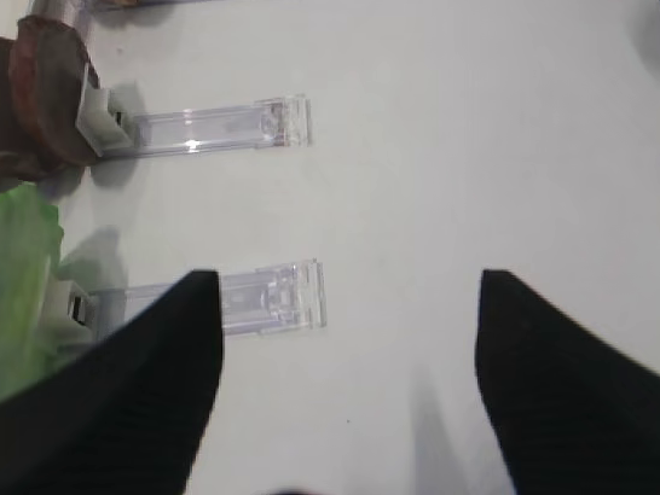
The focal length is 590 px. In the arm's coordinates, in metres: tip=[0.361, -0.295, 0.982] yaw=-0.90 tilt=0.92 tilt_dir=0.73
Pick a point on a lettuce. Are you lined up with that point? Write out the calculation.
Lettuce: at (12, 236)
Going straight down, the gripper lands at: (373, 445)
Gap right in the picture ≈ -0.172 m
Gap up in the picture ≈ 0.086 m
Picture right, in the arm's axes = (cos(yaw), sin(yaw)) = (cos(-0.90), sin(-0.90)) = (0.622, -0.783)
Picture up, in the arm's axes = (-sin(yaw), cos(yaw)) = (0.783, 0.622)
Move = gap right × picture right + gap up × picture up = -0.172 × (0.622, -0.783) + 0.086 × (0.783, 0.622) = (-0.040, 0.188) m
Goal = tip + move = (0.361, -0.295) + (-0.040, 0.188) = (0.321, -0.107) m
Length of the move = √((-0.040)² + 0.188²) = 0.192 m
Lined up (within 0.02 m)? 0.192 ≥ 0.02, so no
